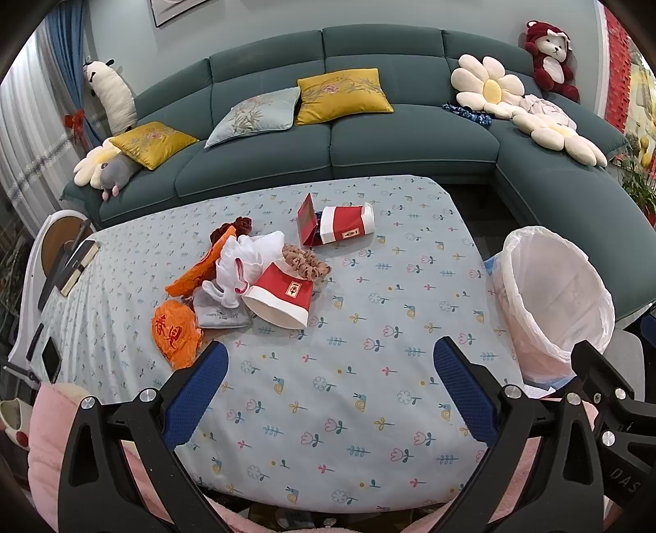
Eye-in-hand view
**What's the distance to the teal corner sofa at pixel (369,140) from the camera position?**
832 millimetres.

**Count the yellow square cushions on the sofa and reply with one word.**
Two

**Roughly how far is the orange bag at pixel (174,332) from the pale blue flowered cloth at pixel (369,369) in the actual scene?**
274 millimetres.

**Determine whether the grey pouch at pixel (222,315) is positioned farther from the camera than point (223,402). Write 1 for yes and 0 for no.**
1

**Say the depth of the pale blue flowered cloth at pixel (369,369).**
272 millimetres.

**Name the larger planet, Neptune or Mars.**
Neptune is larger

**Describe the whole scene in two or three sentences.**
A living room has a long teal sofa along the wall, decorated with cushions and plush toys. In front of it is a table with a patterned cloth, where paper cups, crumpled bags and scrunchies lie in a pile. A lined bin stands beside the table, and dark gripper jaws with blue pads reach in from the bottom.

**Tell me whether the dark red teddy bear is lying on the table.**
No, it is sitting on top of the sofa's backrest.

